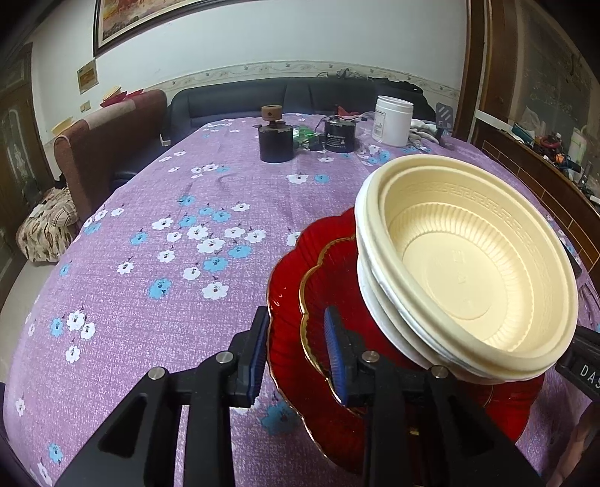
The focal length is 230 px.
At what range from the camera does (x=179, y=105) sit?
1.173 m

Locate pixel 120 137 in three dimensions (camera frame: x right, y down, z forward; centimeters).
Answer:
(-106.9, -68.8, 93.8)

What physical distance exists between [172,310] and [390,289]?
163mm

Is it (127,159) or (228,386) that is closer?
(228,386)

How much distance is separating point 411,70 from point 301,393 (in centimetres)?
196.0

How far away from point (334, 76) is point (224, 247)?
5.301 ft

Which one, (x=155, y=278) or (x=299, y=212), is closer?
(x=155, y=278)

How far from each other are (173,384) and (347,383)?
59 mm

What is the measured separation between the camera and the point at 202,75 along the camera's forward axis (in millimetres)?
1221

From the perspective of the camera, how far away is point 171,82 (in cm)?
121.9

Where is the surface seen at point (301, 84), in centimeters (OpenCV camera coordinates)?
(1.5, -105.6, 117.3)

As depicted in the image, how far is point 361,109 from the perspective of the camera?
121.0cm

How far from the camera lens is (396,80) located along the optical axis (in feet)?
4.021

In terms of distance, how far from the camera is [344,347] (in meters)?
0.082

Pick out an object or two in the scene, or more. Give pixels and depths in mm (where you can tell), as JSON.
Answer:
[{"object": "white tub", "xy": [392, 120], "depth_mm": 400}, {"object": "brown chair", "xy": [109, 138]}, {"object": "purple flowered tablecloth", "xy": [149, 224], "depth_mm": 237}, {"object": "black jar", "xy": [275, 144], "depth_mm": 336}]

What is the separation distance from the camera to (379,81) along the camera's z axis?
3.895 ft

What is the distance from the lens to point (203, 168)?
1.131ft

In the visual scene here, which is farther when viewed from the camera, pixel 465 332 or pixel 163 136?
pixel 163 136
